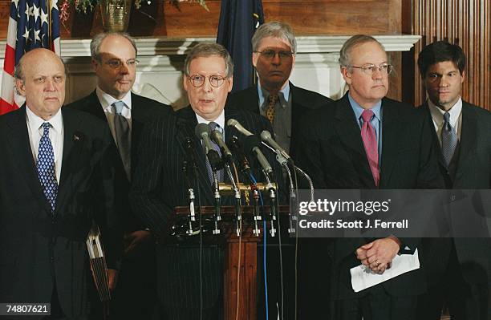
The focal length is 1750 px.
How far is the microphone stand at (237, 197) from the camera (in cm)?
643.7
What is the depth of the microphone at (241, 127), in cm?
719.5
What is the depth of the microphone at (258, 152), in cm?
669.9
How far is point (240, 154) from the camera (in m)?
6.707
